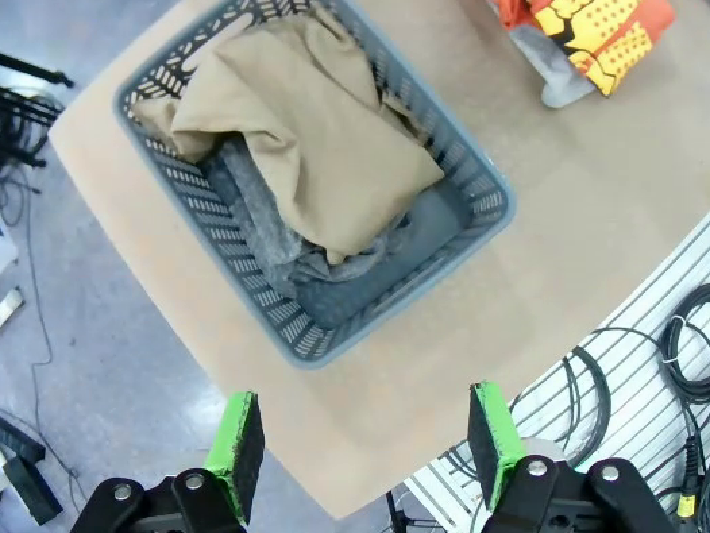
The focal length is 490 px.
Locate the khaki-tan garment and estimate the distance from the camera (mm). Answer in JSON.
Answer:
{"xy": [309, 135], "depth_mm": 406}

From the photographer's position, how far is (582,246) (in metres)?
0.484

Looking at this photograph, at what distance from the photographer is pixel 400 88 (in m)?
0.419

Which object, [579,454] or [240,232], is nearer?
[240,232]

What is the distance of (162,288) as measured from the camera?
0.514 m

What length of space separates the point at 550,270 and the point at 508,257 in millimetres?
49

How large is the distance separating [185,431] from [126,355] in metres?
0.311

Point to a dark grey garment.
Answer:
[323,261]

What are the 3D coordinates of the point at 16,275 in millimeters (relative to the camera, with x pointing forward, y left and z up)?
(1468, 1217, -39)

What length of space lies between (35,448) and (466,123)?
182.3 cm

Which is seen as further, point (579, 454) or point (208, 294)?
point (579, 454)

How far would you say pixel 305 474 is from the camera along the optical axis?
0.512 m

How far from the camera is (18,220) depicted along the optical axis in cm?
146.1

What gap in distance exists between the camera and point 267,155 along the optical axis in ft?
1.265

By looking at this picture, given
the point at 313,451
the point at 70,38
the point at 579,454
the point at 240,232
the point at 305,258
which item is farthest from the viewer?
the point at 70,38

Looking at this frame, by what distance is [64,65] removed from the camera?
1.424 meters

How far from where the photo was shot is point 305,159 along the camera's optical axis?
1.316 ft

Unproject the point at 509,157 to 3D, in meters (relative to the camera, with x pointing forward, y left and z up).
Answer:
(0.486, -0.162, 0.114)

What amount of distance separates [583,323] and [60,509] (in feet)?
6.302
